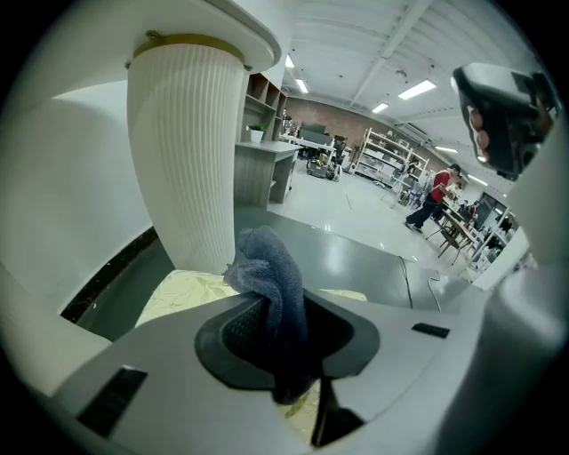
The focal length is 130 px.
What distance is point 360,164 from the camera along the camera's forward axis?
4.733m

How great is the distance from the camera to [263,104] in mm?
904

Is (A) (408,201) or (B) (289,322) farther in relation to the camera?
(A) (408,201)

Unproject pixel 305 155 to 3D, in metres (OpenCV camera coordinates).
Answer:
(0.675, -2.190, 3.925)

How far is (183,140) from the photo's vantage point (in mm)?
197

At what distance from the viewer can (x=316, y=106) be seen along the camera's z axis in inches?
156.54

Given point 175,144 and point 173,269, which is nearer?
point 175,144

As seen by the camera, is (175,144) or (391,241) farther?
(391,241)

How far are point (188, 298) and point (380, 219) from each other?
283.6cm

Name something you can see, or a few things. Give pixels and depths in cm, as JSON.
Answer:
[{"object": "cloth", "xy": [267, 275], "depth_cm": 9.8}]

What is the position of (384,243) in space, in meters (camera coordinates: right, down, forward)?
(1.438, 0.256, 1.649)

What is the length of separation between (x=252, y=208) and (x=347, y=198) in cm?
217.0

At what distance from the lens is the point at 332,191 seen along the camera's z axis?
2.659m

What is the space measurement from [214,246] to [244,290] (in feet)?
1.291

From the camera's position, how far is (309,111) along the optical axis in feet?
13.598

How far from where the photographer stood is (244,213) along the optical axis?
37.61 inches

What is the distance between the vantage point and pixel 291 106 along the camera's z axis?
162.33 inches

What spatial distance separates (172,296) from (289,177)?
170.1cm
